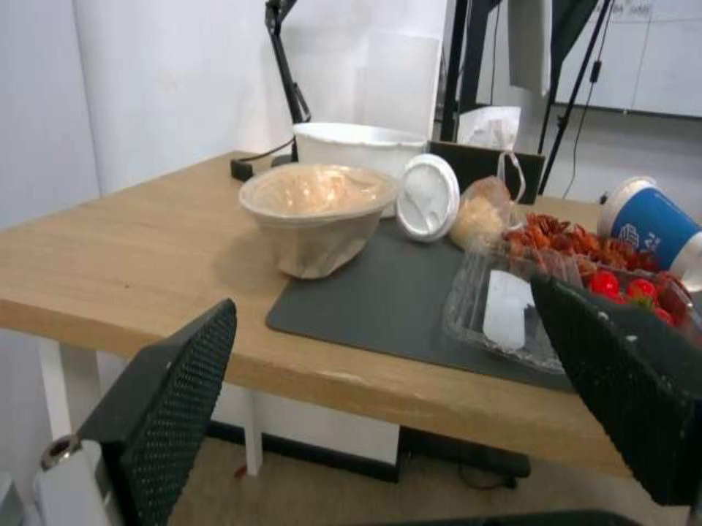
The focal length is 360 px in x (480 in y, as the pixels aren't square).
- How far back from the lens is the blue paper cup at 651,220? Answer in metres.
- 0.436 m
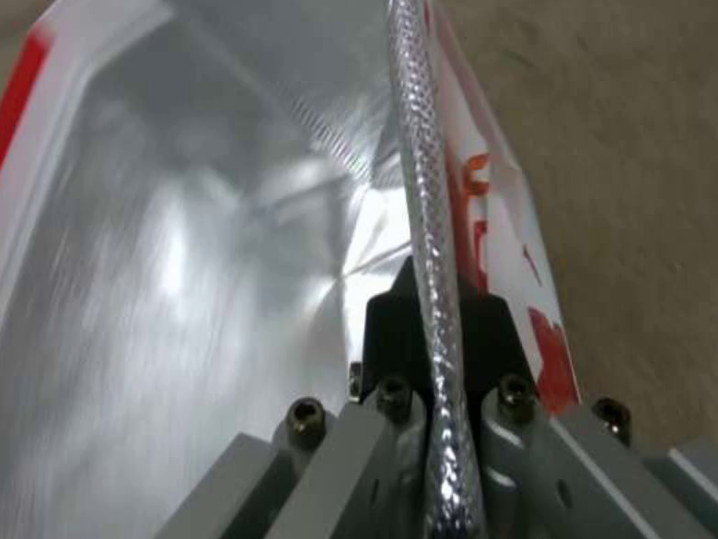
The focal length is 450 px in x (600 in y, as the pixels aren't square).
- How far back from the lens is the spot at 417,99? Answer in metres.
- 0.118 m
